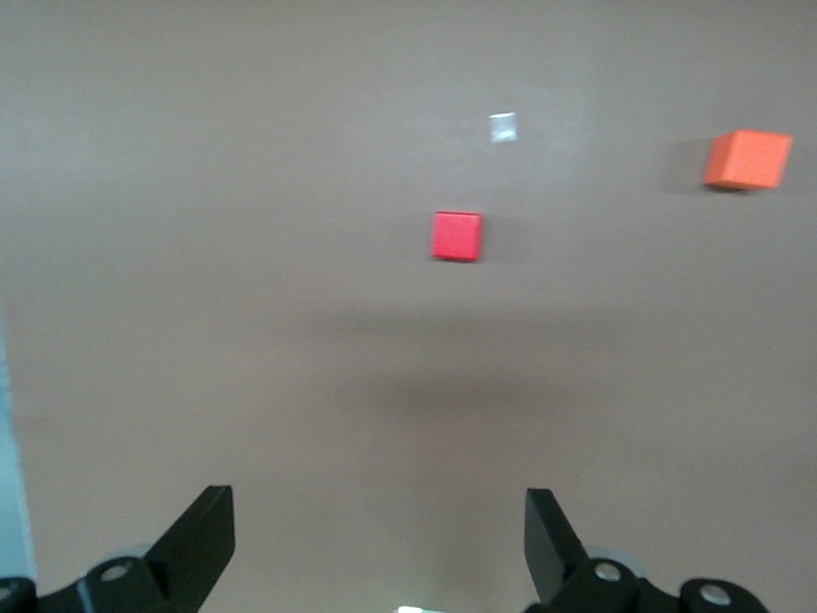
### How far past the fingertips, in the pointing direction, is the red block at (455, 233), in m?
0.38 meters

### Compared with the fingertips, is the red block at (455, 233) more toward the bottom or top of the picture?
top

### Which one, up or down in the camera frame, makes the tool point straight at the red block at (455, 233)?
up

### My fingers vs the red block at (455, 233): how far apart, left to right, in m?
0.05 meters right

